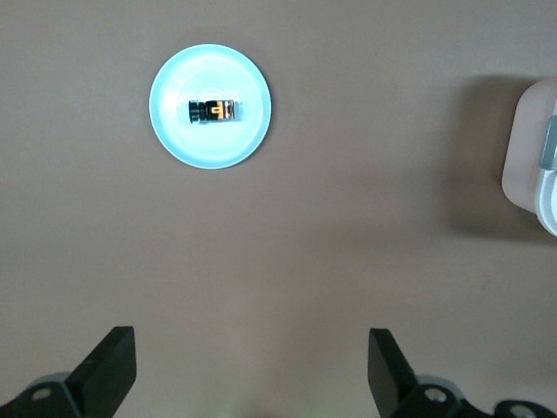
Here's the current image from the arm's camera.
1. At what distance from the camera does the point at (38, 333) appear, in cm? Format: JSON
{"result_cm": 70}
2. I want to know how far the point at (171, 290) is from the point at (266, 380). Give it in cm. Format: JSON
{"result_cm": 24}
3. What's the distance from my viewpoint to the point at (519, 309), in cm? Format: JSON
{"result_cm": 68}
4. Estimate depth: the point at (61, 186). Give it in cm. Format: JSON
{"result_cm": 64}
5. Work out how far the point at (272, 35) is from the camera's viewpoint. Give it in cm. Format: JSON
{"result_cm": 59}
6. Distance of the point at (71, 338) from the lens, in cm? Format: JSON
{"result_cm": 70}
7. distance camera the point at (266, 380)
Give it in cm. Format: JSON
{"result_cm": 71}
8. the depth at the point at (171, 290), in cm? Format: JSON
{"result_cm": 68}
